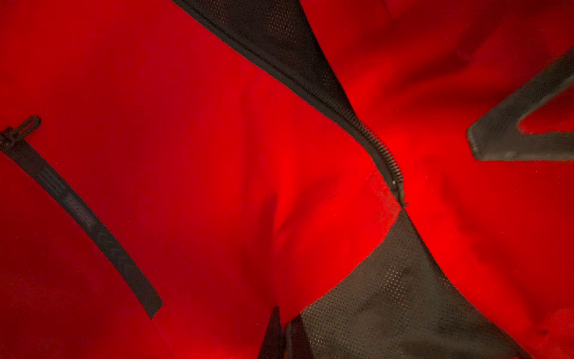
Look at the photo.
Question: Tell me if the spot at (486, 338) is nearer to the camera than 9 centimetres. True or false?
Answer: False

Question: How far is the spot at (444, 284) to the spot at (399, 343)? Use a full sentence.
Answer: The vector from the spot at (444, 284) to the spot at (399, 343) has a length of 5.3 centimetres.

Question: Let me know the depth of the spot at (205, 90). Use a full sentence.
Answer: Relative to the camera, the spot at (205, 90) sits at a depth of 12.8 centimetres.

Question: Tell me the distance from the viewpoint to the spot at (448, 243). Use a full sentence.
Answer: The depth of the spot at (448, 243) is 13.2 centimetres.

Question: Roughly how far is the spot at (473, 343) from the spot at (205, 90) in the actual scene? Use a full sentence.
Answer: The spot at (473, 343) and the spot at (205, 90) are 24.9 centimetres apart.

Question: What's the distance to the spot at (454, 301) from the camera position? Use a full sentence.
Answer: The range from the camera to the spot at (454, 301) is 14.2 centimetres.

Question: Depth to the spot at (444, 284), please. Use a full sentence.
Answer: The picture puts the spot at (444, 284) at a depth of 14.1 centimetres.

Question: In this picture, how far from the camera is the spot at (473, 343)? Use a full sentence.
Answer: From where the picture was taken, the spot at (473, 343) is about 14.4 centimetres away.

